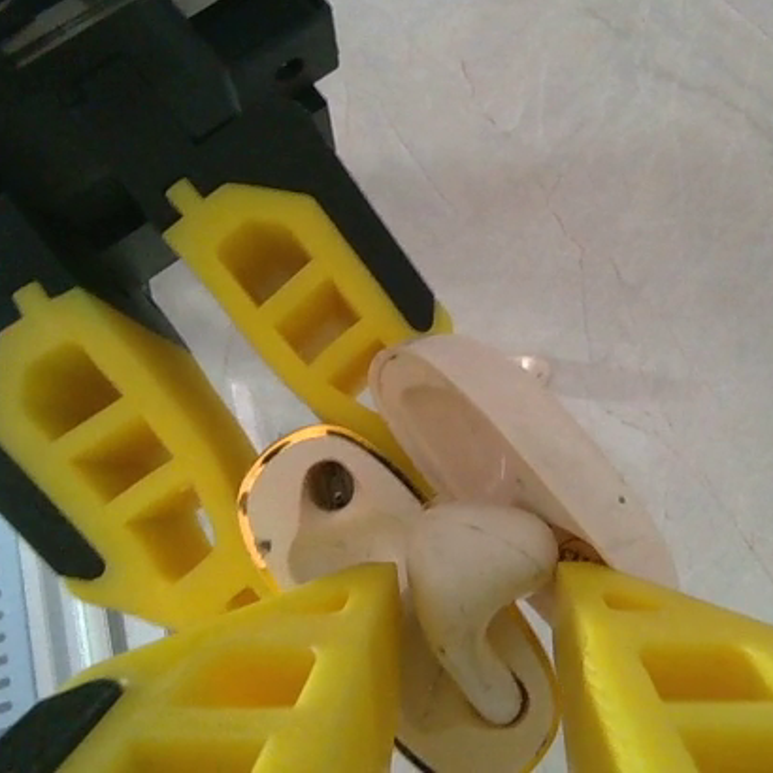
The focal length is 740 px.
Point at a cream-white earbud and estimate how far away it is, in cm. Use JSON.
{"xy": [479, 557], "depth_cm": 8.6}
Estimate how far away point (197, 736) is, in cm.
5.8
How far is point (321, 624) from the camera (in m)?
0.074
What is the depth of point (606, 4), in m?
0.434
